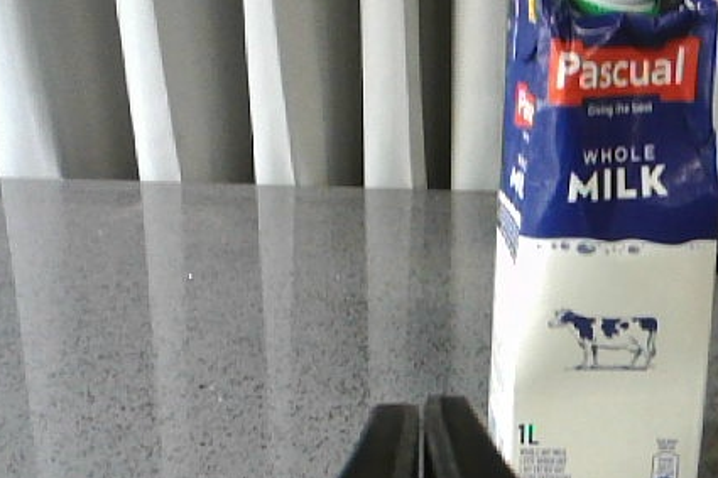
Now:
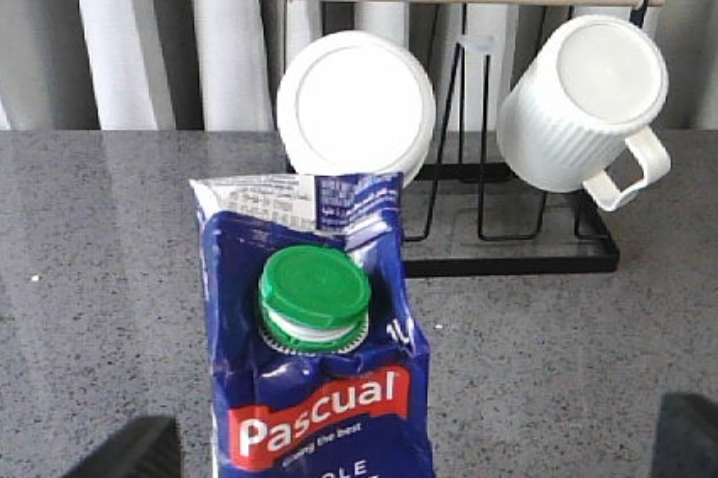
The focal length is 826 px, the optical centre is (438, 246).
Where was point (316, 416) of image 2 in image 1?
[616, 78]
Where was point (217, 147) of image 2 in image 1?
[464, 198]
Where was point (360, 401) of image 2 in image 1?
[653, 79]
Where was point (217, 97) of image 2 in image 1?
[463, 157]
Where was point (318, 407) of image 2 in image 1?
[618, 69]
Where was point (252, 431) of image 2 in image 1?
[568, 63]
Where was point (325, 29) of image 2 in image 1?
hidden
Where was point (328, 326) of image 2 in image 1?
out of view
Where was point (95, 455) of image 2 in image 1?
on the gripper
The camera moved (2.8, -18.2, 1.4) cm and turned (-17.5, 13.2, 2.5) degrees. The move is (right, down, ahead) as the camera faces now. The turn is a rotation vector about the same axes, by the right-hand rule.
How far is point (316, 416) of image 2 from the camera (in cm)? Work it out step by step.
Match in image 1: (616, 78)
Lens distortion: small
Corrected for the turn = (616, 78) rotated by (17.5, -13.2, -2.5) degrees = (417, -209)
Parallax in y = -209 - 416 = -625 px
Pixels from centre = -209 - 246 = -455 px
Depth = (focal length × move down - pixels from centre × move ahead) / parallax = (826 × (-18.2) - (-455) × 1.4) / (-625) = (-15033.2 - (-637)) / (-625) = -14396.2 / (-625) = 23.0 cm
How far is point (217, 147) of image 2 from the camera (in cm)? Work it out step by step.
Match in image 1: (464, 198)
Lens distortion: small
Corrected for the turn = (464, 198) rotated by (17.5, -13.2, -2.5) degrees = (257, -70)
Parallax in y = -70 - 147 = -217 px
Pixels from centre = -70 - 246 = -316 px
Depth = (focal length × move down - pixels from centre × move ahead) / parallax = (826 × (-18.2) - (-316) × 1.4) / (-217) = (-15033.2 - (-442.4)) / (-217) = -14590.8 / (-217) = 67.2 cm
